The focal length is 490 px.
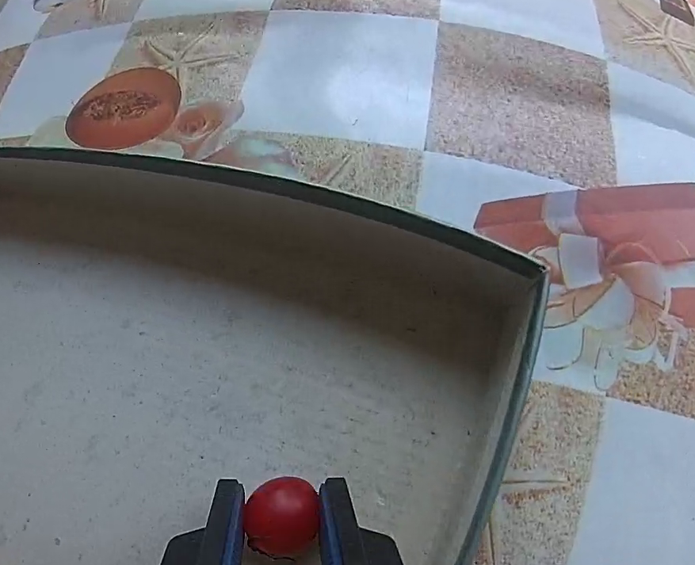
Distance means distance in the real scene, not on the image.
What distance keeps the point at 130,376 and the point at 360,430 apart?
7.0 centimetres

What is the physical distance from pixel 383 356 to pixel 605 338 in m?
0.067

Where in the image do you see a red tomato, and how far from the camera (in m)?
[281, 516], 0.100 m

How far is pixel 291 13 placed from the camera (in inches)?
6.88

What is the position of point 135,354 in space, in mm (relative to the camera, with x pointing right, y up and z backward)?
(-63, -20, -135)

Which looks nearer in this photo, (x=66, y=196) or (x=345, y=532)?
(x=345, y=532)

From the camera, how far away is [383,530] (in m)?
0.116

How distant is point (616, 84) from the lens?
0.507ft

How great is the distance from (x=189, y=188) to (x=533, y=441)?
4.54 inches

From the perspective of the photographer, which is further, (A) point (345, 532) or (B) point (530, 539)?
(B) point (530, 539)

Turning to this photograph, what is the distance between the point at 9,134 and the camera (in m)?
0.175

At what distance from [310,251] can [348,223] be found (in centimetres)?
2.1

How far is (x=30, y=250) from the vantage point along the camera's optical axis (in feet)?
0.495

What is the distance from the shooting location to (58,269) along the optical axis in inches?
5.78

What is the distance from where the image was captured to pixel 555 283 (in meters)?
0.135

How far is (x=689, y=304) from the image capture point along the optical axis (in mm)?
130

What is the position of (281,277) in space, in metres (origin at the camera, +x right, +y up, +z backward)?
(-0.019, 0.001, -0.138)
